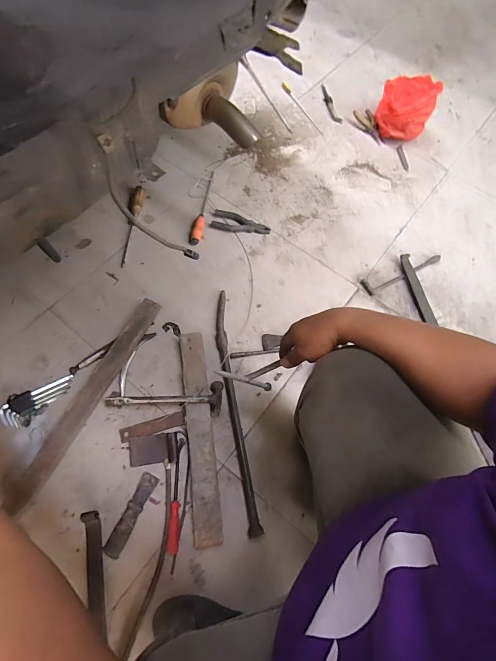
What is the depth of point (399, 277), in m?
0.945
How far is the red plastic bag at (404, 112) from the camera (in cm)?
113.3
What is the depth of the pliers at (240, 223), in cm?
99.9
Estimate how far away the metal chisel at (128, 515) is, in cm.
68.5
